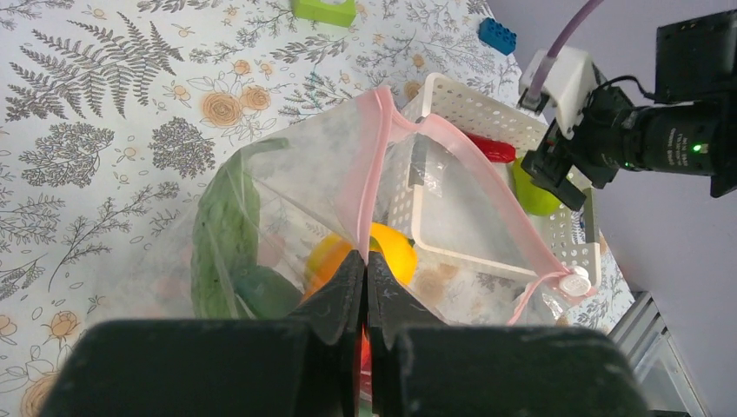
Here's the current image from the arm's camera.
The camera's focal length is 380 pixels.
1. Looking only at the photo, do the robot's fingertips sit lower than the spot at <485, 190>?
Yes
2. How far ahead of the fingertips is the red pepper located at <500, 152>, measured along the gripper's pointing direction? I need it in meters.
0.328 meters
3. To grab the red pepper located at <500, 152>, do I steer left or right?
Right
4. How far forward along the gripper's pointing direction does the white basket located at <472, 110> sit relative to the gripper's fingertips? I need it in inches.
12.9 inches
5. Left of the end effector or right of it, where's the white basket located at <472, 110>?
Right
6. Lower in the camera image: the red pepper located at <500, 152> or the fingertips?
The fingertips
